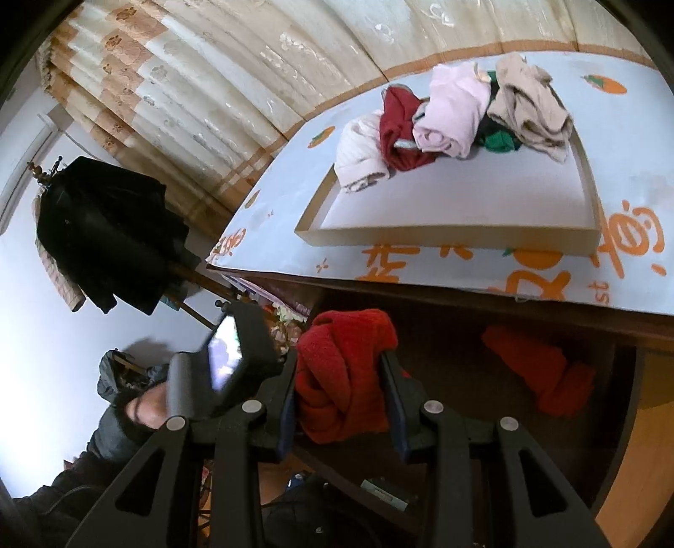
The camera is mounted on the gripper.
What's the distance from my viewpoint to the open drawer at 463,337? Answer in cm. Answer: 30.4
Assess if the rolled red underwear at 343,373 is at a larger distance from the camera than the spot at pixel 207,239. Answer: no
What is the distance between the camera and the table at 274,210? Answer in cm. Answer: 45.5
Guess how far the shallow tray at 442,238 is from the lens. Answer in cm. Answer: 18.8
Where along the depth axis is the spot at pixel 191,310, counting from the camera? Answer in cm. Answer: 136.4
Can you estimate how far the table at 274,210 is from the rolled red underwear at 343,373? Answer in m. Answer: 0.418
